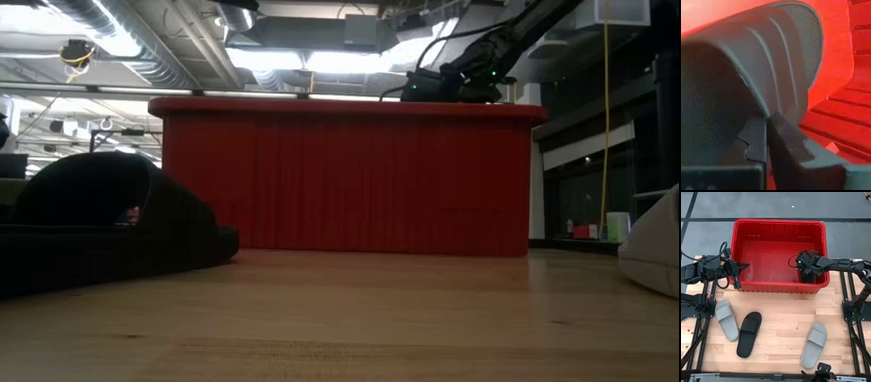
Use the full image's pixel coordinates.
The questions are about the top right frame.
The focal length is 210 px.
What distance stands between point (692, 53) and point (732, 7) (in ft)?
0.267

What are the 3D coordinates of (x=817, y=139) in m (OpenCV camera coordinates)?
(0.038, 0.043, 0.207)

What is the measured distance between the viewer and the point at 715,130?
13.8 cm

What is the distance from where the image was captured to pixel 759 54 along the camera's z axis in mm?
119

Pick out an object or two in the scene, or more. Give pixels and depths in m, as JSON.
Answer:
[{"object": "wide strap", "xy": [775, 39], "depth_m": 0.136}]

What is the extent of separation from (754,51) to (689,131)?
68mm

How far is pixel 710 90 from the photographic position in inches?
5.02

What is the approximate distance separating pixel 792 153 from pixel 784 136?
0.012 metres

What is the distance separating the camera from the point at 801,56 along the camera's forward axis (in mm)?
173

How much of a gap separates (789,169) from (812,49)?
0.151 meters

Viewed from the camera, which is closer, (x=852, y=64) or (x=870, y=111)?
(x=870, y=111)

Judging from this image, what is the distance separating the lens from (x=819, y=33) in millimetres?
204

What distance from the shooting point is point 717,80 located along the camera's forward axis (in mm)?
125

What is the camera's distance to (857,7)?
27.4 centimetres

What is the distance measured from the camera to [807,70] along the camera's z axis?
0.200 m

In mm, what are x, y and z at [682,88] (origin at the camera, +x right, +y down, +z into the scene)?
(-58, -4, 121)

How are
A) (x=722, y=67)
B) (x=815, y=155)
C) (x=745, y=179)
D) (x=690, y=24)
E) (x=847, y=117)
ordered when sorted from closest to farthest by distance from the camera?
(x=745, y=179) → (x=815, y=155) → (x=722, y=67) → (x=690, y=24) → (x=847, y=117)

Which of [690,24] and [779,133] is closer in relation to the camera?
[779,133]
